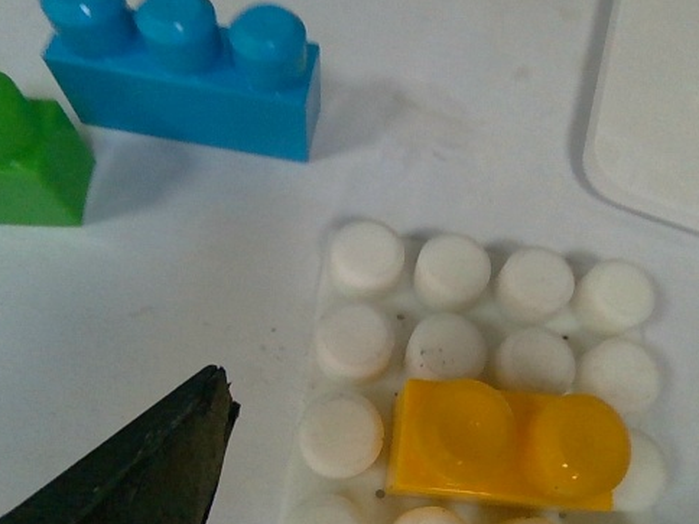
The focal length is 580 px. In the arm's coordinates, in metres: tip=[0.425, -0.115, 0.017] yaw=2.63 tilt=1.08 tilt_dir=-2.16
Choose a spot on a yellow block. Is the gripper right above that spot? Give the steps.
Yellow block: pixel (509, 442)
Going straight down, the gripper lands at: (404, 477)
Gap right in the image ~ 0.025 m
Gap up in the image ~ 0.006 m
Image right, in the arm's axes = (cos(yaw), sin(yaw)) = (cos(2.63), sin(2.63)) = (-0.872, 0.490)
Image up, in the arm's axes = (-sin(yaw), cos(yaw)) = (-0.490, -0.872)
Move = gap right * image right + gap up * image up = 0.025 * (-0.872, 0.490) + 0.006 * (-0.490, -0.872) = (-0.025, 0.007) m
Goal = tip + move = (0.425, -0.115) + (-0.025, 0.007) = (0.400, -0.108) m
Distance to move = sqrt((-0.025)**2 + 0.007**2) = 0.026 m
Lined up (within 0.02 m)? 0.026 >= 0.02, so no
